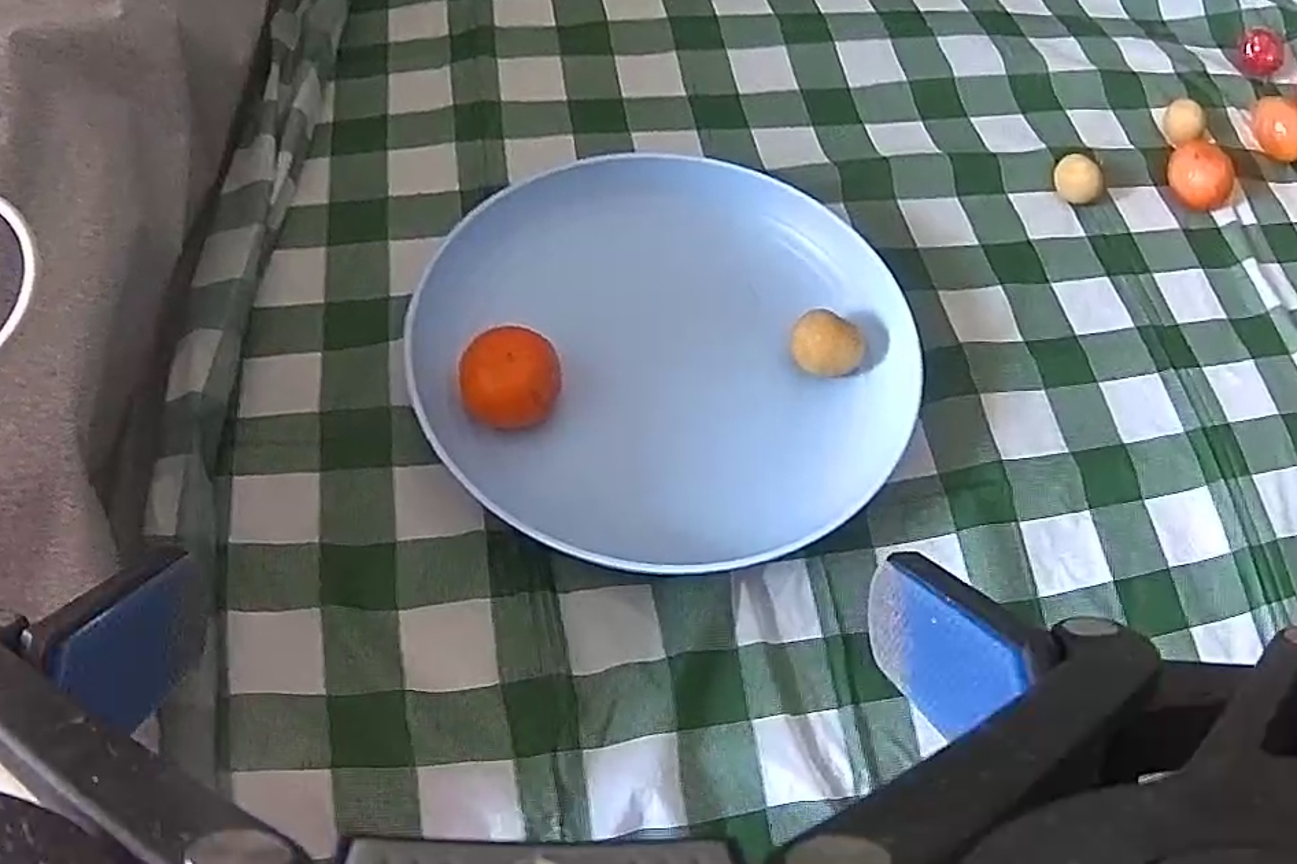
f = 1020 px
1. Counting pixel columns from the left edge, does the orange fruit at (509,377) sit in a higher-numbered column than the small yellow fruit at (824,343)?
no
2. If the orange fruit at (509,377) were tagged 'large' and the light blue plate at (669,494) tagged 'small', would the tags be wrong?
yes
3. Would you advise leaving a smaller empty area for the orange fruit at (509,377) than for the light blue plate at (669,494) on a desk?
yes
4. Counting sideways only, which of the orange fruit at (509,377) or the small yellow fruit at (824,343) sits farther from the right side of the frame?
the orange fruit
